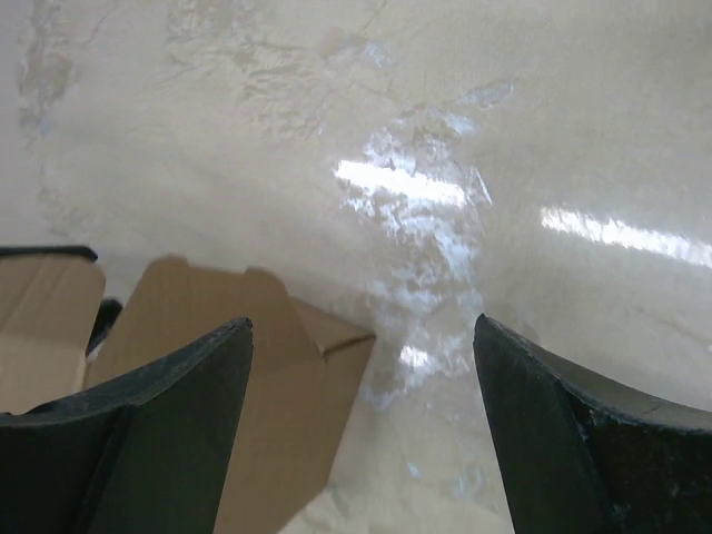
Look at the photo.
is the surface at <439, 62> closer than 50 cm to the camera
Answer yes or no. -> yes
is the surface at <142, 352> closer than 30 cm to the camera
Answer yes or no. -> yes
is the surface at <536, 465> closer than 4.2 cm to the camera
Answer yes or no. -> no
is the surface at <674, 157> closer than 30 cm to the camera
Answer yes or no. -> yes
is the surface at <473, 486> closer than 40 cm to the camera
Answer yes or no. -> yes
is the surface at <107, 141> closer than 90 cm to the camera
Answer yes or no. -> yes
